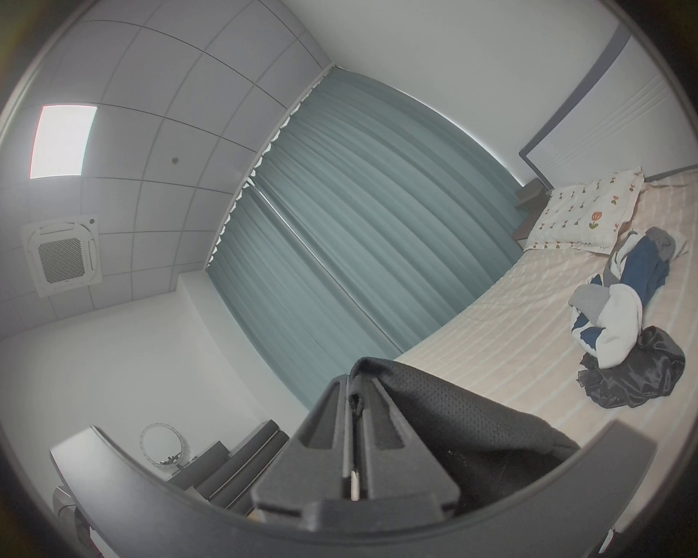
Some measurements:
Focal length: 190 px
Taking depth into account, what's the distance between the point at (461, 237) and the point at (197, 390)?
3.19 meters

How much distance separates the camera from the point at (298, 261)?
1.89 meters

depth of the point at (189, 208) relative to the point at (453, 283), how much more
0.30 meters

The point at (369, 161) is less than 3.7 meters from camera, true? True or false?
True

